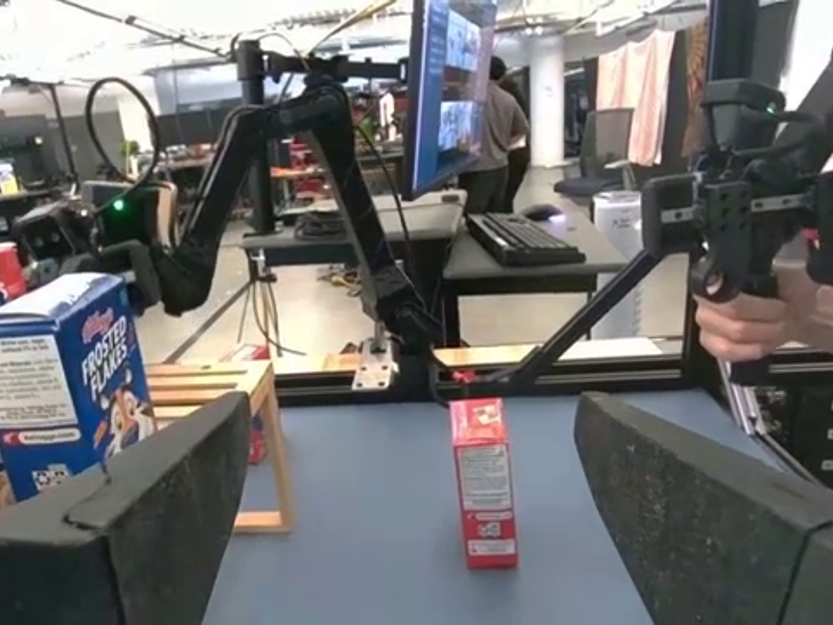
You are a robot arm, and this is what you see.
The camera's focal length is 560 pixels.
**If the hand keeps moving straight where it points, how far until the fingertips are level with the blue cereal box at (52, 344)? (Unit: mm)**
114

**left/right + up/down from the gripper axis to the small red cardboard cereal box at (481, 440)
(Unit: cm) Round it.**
right: 8, down: 17

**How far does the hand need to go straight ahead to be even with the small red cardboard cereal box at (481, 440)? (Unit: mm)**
264

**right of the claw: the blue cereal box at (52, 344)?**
no

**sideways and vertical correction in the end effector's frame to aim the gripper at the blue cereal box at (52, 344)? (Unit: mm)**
left: 137, down: 33

